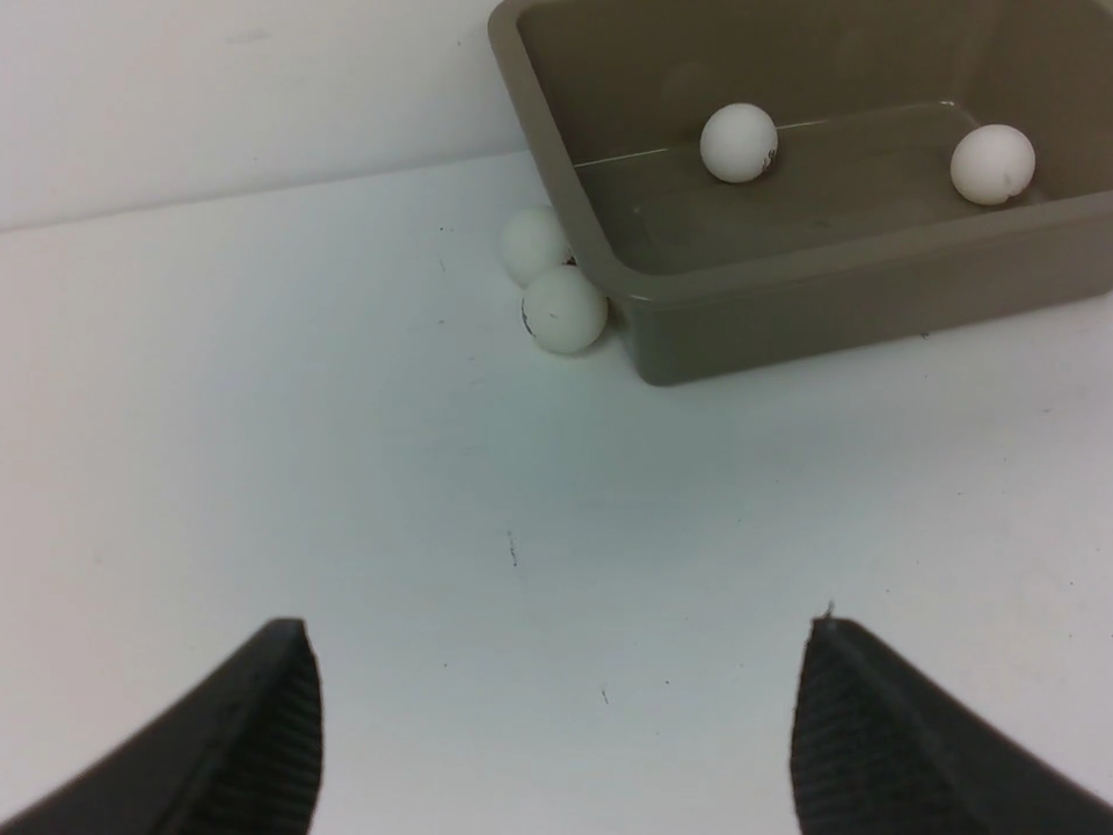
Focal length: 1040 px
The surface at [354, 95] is 1.9 inches above the table.
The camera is 14.0 inches above the table.
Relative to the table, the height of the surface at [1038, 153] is 0.9 inches.
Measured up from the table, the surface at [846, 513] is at 0.0 inches.
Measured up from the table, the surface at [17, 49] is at 3.7 inches.
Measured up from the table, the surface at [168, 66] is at 3.0 inches.
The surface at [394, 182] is 0.0 inches above the table.
